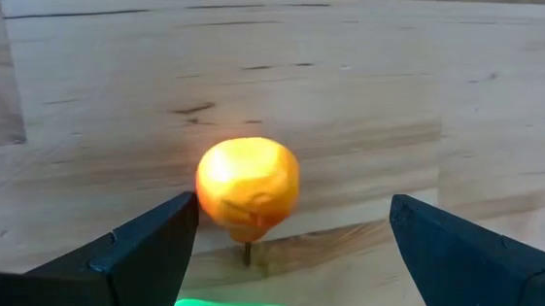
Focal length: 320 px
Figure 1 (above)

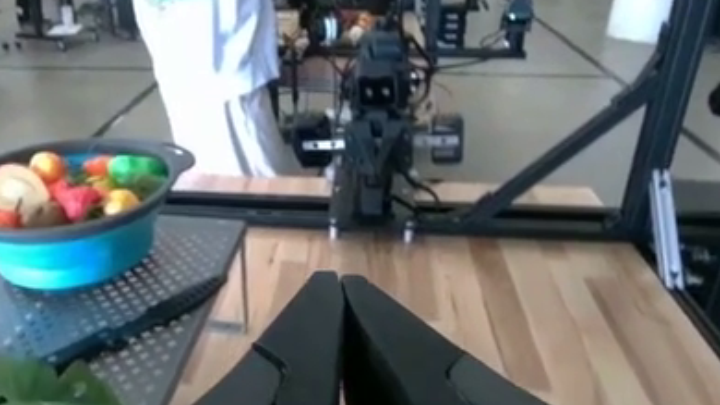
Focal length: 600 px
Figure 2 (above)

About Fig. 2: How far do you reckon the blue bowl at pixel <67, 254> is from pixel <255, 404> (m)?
It comes to 0.448 m.
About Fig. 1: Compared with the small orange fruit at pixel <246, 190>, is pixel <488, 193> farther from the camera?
yes
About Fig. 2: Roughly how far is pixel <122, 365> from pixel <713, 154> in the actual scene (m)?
Looks like 3.547 m.
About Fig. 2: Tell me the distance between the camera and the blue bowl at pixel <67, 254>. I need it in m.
It's about 0.449 m away.
